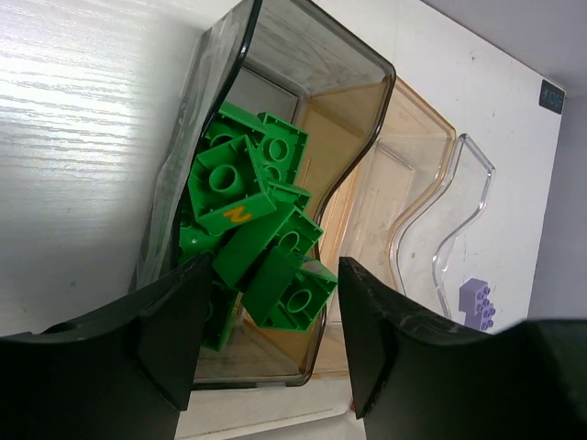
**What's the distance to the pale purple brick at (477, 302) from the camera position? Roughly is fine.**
0.42 m

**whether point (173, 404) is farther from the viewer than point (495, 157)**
nope

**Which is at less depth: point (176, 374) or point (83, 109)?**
point (176, 374)

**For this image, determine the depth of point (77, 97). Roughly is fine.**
0.15 m

